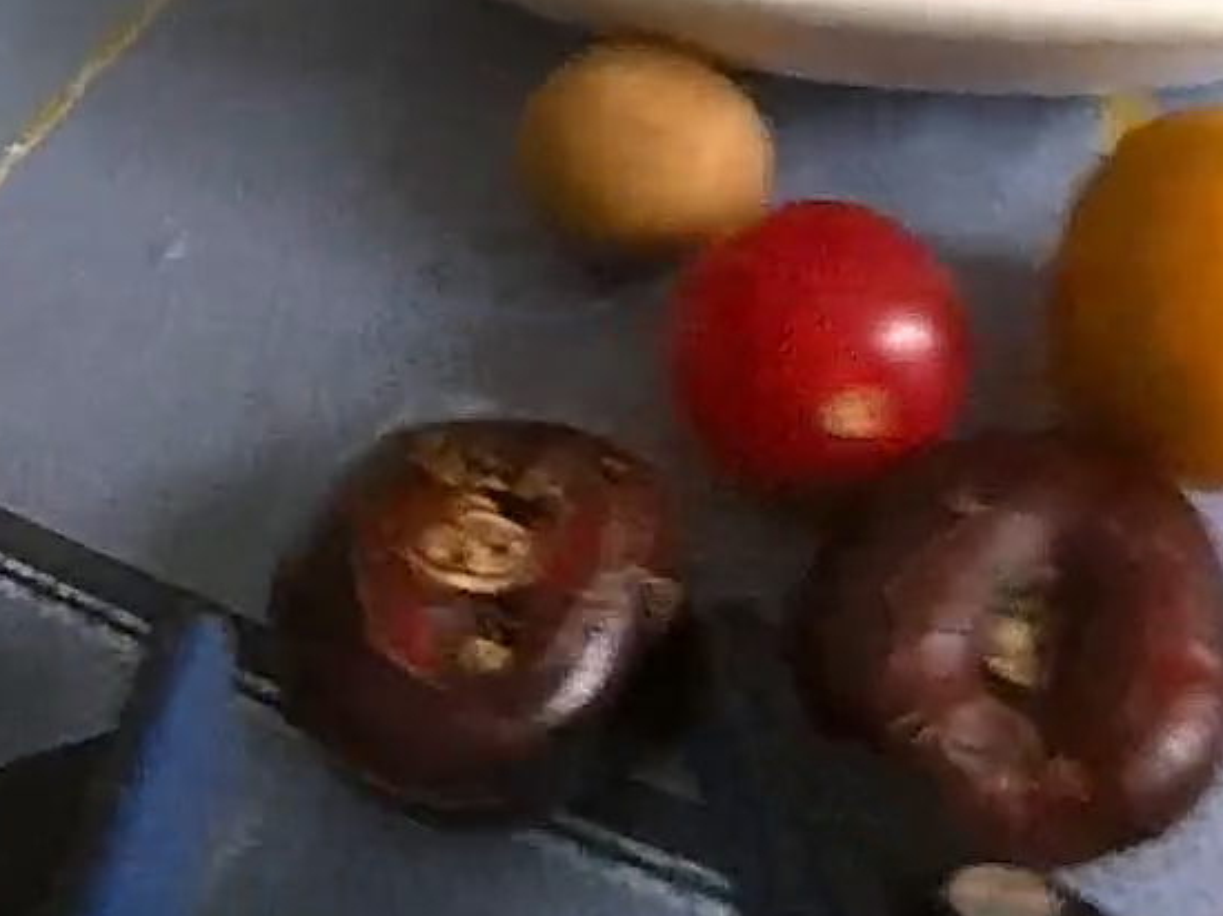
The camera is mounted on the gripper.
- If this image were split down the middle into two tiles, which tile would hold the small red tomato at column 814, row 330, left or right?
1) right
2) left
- 1) right
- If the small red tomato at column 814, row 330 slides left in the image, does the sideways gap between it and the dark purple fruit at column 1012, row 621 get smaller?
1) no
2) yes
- 1) no
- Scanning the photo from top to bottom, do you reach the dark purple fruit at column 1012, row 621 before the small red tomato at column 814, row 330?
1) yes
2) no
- 2) no
